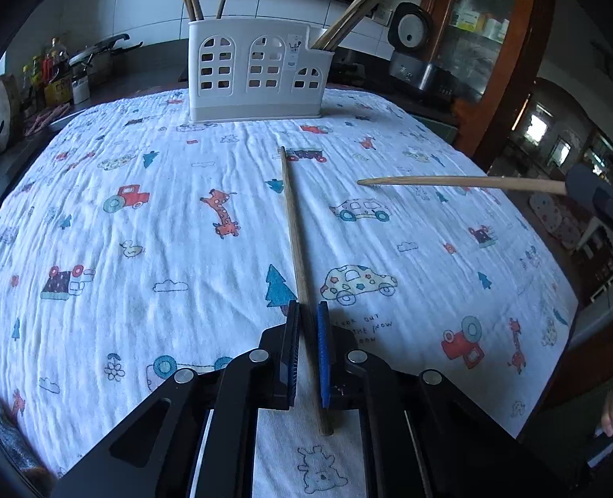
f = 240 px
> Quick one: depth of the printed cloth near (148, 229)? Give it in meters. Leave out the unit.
0.145
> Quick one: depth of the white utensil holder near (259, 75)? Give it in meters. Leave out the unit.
0.245
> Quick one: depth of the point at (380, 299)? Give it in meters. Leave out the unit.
0.143
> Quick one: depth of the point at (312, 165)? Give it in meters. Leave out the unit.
0.225
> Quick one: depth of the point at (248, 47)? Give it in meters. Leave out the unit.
0.209
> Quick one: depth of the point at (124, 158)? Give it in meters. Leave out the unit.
0.196
